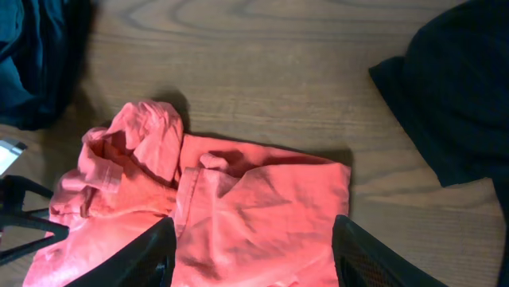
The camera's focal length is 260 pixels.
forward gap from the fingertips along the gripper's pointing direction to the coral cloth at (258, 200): 15.1cm
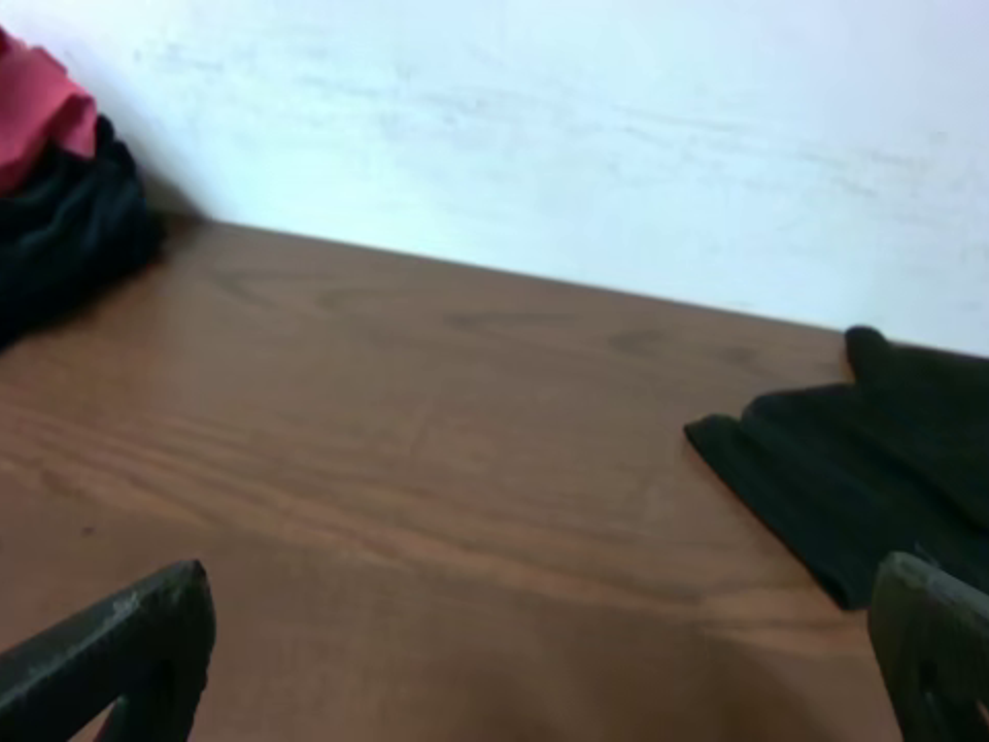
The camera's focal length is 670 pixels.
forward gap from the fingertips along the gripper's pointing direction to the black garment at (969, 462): 29.7cm
